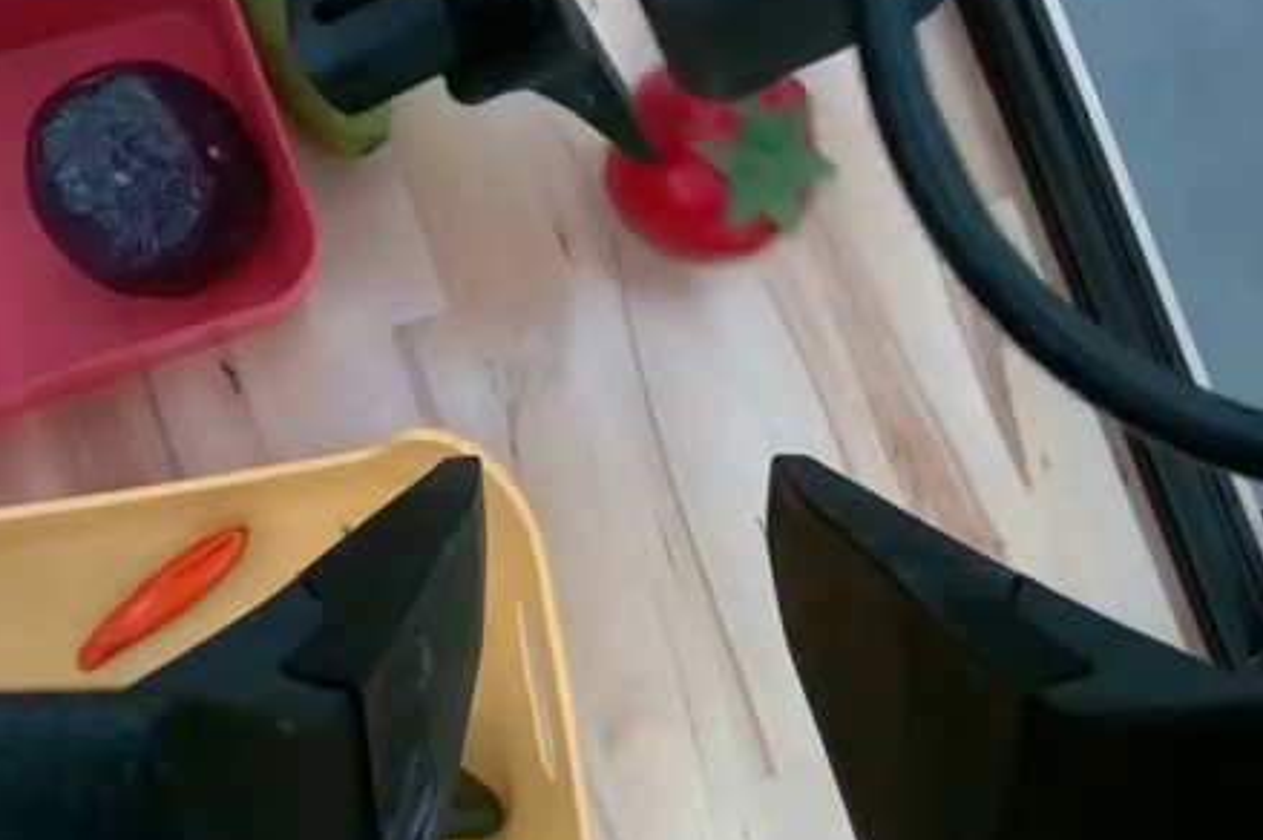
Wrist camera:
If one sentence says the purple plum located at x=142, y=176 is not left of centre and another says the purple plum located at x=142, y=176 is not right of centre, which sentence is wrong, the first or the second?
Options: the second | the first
the first
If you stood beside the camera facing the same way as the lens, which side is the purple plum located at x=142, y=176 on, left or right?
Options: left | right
left
